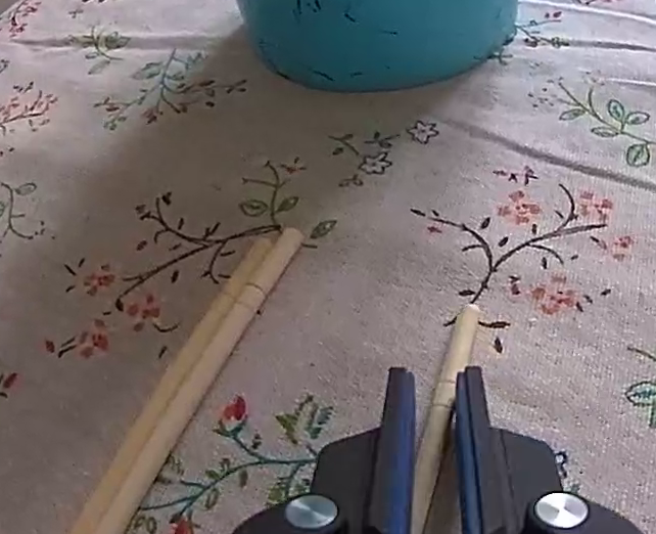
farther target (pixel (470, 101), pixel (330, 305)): pixel (470, 101)
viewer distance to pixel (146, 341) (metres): 0.154
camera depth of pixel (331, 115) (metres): 0.195
